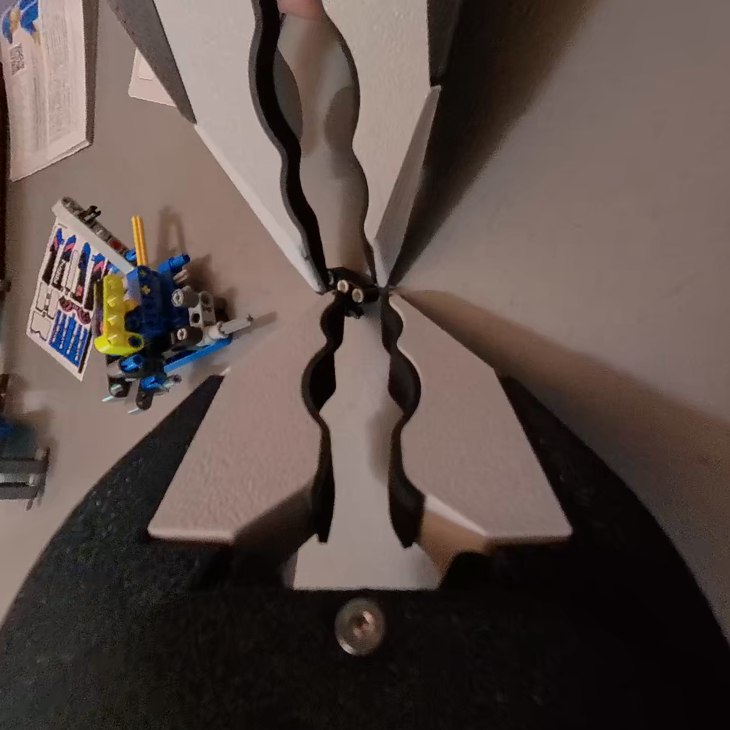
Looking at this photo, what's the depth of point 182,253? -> It's about 21.0 cm away.
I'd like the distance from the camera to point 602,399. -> The depth is 12.0 cm.
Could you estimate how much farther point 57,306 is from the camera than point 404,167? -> by 15.3 cm
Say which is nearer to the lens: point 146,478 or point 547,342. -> It's point 146,478.
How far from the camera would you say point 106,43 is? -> 24.8 cm from the camera.
